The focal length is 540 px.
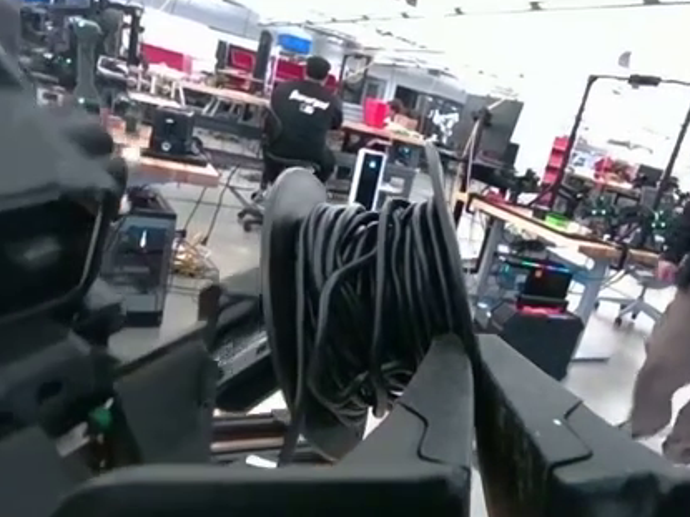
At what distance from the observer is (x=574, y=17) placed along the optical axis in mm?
4463

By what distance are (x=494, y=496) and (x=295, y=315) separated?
0.209 ft

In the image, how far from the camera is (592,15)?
4.385 m

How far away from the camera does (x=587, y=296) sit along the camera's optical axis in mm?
3008

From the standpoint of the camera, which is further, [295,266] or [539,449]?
[295,266]

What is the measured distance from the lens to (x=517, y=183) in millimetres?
3550

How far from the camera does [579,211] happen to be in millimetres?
3332

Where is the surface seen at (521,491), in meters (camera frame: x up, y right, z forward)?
(-0.030, 0.023, 0.066)

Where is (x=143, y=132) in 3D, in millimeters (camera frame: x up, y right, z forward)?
(507, -797, 2283)

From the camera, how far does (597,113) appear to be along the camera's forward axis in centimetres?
351.1

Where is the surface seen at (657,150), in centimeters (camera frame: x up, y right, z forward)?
(72.4, 208.0, 331.8)

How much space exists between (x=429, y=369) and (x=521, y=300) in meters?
2.937

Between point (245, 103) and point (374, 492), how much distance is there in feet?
15.779

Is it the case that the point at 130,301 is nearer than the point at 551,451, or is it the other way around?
the point at 551,451

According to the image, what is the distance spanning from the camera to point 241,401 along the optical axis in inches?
8.10

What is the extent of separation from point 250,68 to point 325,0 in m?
1.004

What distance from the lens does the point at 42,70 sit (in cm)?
219.4

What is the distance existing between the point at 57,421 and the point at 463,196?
3600 mm

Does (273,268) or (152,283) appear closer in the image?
(273,268)

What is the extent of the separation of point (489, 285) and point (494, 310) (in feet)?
2.369

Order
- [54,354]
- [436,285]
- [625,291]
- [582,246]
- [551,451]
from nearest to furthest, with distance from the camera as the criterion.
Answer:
1. [551,451]
2. [436,285]
3. [54,354]
4. [582,246]
5. [625,291]

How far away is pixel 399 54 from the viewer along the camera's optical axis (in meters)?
5.226

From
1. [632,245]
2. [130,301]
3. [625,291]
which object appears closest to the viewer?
[130,301]
